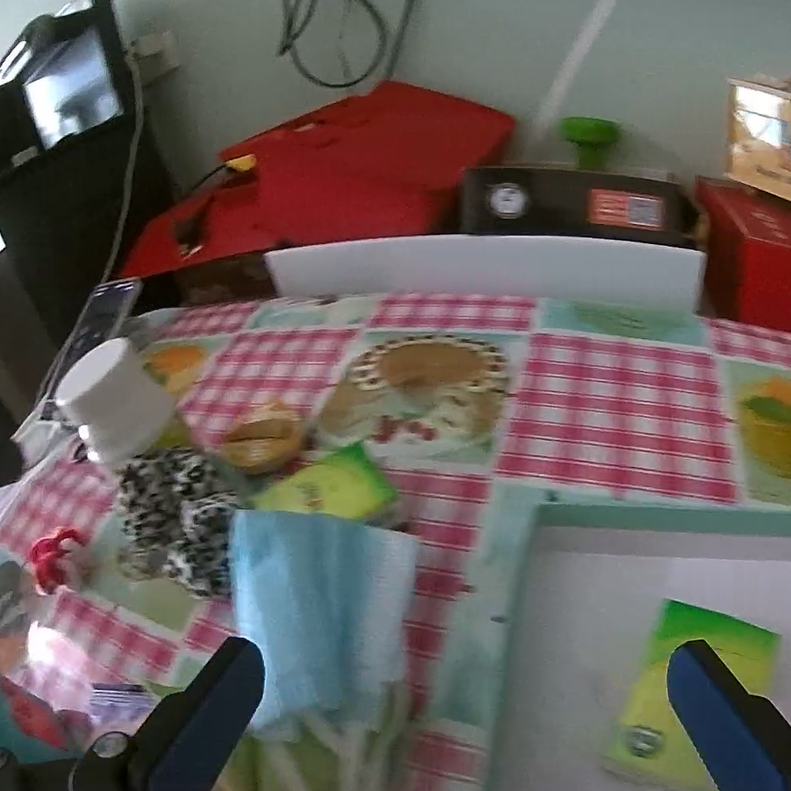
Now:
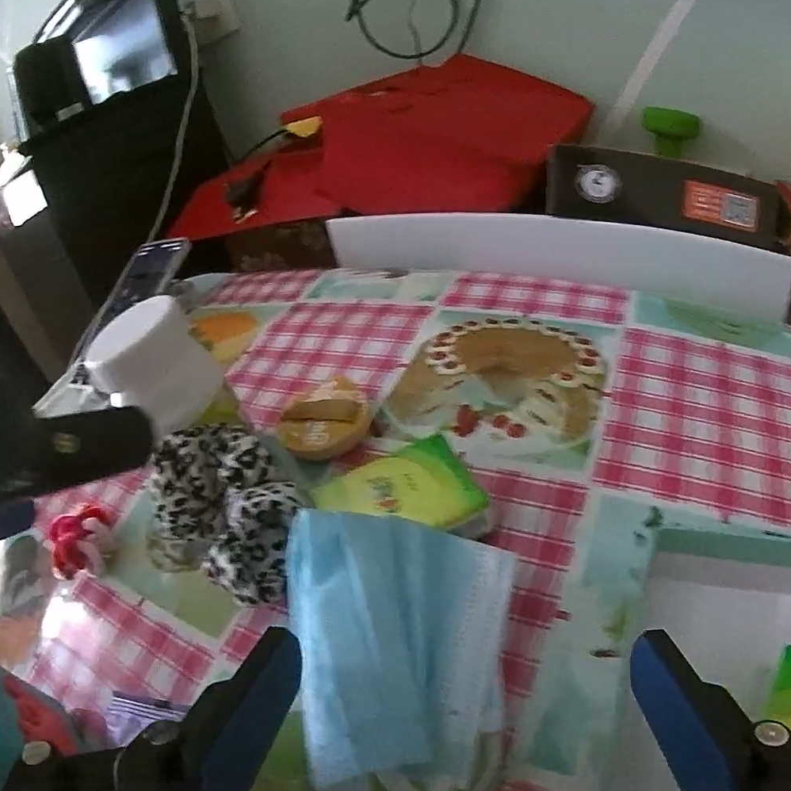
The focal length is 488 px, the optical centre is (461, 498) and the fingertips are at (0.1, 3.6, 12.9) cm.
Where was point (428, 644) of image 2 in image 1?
[342, 614]
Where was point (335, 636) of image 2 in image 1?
[266, 611]
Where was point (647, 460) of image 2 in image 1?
[546, 450]
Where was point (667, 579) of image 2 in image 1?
[554, 551]
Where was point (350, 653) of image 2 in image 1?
[278, 623]
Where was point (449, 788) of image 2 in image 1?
[364, 731]
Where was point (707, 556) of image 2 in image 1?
[593, 528]
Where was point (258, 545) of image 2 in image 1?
[209, 547]
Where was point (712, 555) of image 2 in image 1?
[598, 527]
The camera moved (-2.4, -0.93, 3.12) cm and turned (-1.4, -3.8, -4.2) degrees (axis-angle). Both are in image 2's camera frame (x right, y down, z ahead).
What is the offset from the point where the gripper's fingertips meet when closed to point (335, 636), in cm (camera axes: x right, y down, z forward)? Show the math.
Same point in image 1: (266, 611)
Lens distortion: noticeable, but triangulation still works here
With the camera's turn undone = (266, 611) rotated by (1.4, 3.8, 4.2) degrees = (296, 583)
Shift in y = 583 - 636 = -53 px
Pixels from centre = 583 - 498 = 85 px
Depth = (focal length × move down - pixels from centre × move ahead) / shift = (488 × (-0.93) - 85 × 3.12) / (-53) = (-453.84 - 265.2) / (-53) = -719.04 / (-53) = 13.6 cm
Right of the camera ≈ -3.7 cm
Down from the camera ≈ 4.0 cm
From the fingertips = (right, down, depth) - fingertips = (-3.7, 4.0, 13.6) - (0.1, 3.6, 12.9) = (-3.8, 0.4, 0.7) cm
Between the fingers? maybe
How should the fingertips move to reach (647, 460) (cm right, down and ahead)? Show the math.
Same point in image 1: (546, 450)
Lens distortion: too large to triangulate
Estimated depth ≈ 21.4 cm
Right of the camera ≈ 8.6 cm
Down from the camera ≈ -1.8 cm
From the fingertips = (right, down, depth) - fingertips = (8.6, -1.8, 21.4) - (0.1, 3.6, 12.9) = (8.5, -5.4, 8.5) cm
Between the fingers? no
